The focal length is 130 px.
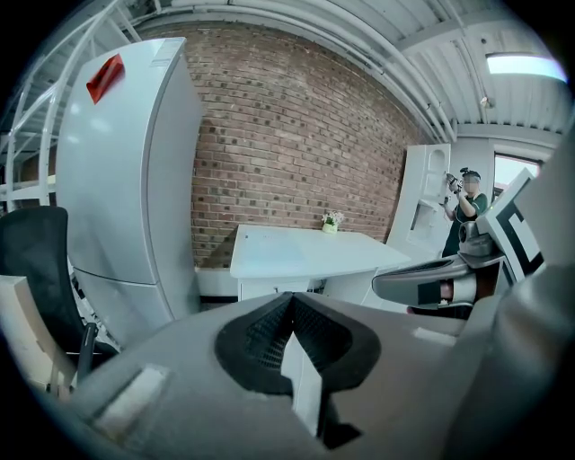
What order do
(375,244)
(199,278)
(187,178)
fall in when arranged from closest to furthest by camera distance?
1. (187,178)
2. (199,278)
3. (375,244)

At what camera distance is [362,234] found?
1.316 meters

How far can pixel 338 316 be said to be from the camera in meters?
0.065

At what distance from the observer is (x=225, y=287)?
3.403 feet

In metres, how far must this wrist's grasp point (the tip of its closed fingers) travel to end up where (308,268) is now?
0.484

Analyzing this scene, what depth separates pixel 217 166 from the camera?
795mm

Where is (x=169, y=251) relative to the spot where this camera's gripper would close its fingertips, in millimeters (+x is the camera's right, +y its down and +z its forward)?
(-535, 49, 373)

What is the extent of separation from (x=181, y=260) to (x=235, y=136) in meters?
0.840

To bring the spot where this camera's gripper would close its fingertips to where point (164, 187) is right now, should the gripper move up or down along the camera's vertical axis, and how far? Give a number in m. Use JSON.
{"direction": "up", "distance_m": 0.211}

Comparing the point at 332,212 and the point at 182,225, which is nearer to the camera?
the point at 182,225

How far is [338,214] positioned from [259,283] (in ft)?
2.723

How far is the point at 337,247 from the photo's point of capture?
33.54 inches

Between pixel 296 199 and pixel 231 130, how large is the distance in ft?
2.225

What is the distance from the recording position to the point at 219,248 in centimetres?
96.9

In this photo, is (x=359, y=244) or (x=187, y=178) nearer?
(x=187, y=178)

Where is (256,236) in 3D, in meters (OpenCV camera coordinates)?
(-0.189, 0.051, 0.783)

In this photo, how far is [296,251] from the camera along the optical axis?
2.331 feet

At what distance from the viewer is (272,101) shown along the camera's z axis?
75.2 cm

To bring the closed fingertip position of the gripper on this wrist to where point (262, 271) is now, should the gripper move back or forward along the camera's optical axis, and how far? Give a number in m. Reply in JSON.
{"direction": "forward", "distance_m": 0.375}

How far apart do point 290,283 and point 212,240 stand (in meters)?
0.696

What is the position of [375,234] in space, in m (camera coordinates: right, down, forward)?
(1.082, 0.086, 1.513)

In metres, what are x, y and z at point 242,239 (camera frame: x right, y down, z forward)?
(-0.252, 0.062, 0.713)

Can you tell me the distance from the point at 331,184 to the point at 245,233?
809 millimetres

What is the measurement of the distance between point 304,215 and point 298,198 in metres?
0.151

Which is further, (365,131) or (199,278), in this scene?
(365,131)

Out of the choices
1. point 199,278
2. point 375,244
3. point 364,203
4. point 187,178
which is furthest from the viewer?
point 364,203

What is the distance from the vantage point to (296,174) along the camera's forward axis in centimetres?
98.2
